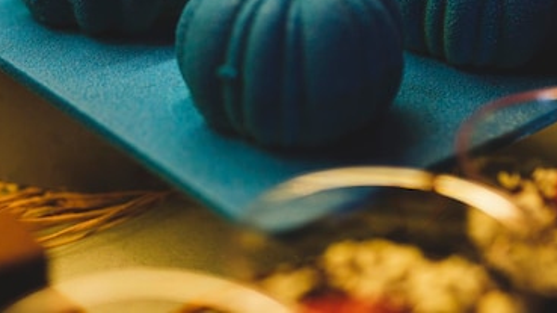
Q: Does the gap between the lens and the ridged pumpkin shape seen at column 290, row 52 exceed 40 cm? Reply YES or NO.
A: YES.
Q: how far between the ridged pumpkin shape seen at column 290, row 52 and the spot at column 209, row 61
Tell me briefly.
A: Approximately 2.3 cm.
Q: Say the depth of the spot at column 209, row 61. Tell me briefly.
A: About 59.2 cm from the camera.
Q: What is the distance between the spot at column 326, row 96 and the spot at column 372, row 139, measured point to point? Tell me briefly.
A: That's roughly 2.7 cm.
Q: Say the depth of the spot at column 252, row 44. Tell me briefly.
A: Roughly 58.5 cm.
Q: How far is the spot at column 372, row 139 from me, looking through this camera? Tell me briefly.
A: Its depth is about 60.5 cm.
